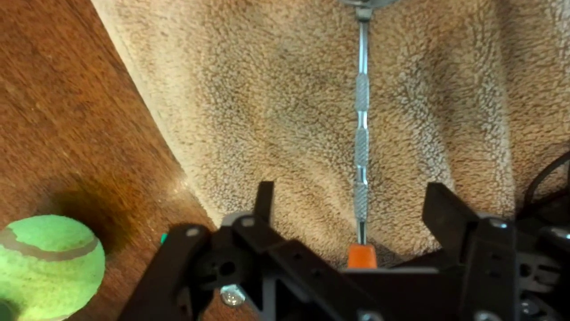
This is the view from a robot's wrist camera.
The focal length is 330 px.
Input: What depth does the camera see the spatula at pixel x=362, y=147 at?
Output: Looks like 7.2 inches.
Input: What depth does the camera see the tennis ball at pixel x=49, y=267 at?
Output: Looks like 6.7 inches.
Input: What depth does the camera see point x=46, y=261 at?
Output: Looks like 6.7 inches.
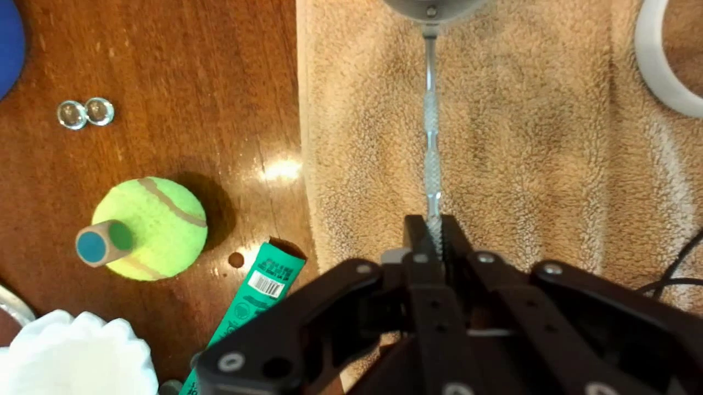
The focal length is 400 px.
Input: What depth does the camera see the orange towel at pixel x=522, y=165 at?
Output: Looks like 9.7 inches.
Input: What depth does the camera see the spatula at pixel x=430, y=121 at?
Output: Looks like 7.0 inches.
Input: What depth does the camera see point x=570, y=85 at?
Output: Looks like 9.5 inches.
